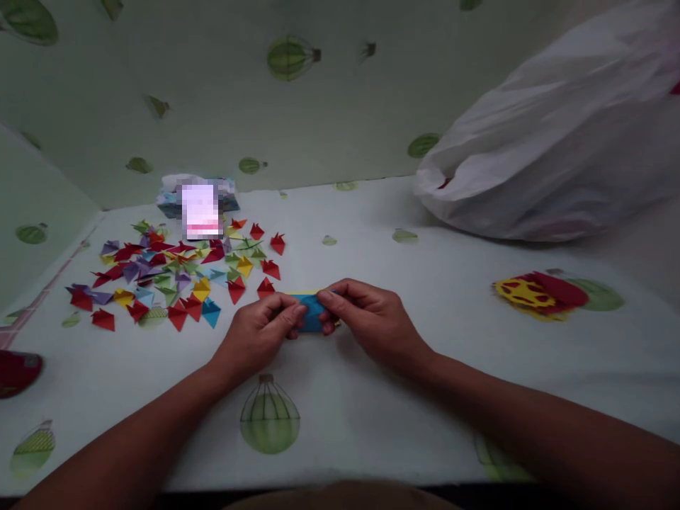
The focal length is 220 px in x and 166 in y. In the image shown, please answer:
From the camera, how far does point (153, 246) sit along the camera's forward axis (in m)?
0.360

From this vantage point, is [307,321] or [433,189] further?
[433,189]

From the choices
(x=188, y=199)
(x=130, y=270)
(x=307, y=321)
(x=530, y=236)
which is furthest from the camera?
(x=530, y=236)

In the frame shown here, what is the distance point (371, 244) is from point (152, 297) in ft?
1.311

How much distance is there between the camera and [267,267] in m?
0.360

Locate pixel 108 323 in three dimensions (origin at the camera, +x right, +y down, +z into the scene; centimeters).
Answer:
(-34.2, 13.8, 24.1)

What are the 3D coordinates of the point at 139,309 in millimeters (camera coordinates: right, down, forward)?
(-305, 114, 264)

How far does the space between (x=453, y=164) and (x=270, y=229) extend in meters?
0.321

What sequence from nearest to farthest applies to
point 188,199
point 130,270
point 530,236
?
point 130,270, point 188,199, point 530,236

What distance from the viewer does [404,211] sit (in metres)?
0.519

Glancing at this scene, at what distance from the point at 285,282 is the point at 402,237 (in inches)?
9.53

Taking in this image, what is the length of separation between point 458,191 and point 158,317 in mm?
518

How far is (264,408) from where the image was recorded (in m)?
0.221

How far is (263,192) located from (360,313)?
0.466m

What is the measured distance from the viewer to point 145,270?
0.307 m

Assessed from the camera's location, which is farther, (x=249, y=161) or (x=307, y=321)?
(x=249, y=161)

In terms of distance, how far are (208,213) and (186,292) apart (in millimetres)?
219

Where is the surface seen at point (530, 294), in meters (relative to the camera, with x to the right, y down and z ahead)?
(0.240, 0.072, 0.388)

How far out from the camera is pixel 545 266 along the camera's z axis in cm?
44.5

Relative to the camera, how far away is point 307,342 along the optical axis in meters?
0.284

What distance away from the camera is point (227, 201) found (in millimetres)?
434

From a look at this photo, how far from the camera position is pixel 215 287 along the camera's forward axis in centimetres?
32.0

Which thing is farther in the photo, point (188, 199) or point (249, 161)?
point (249, 161)
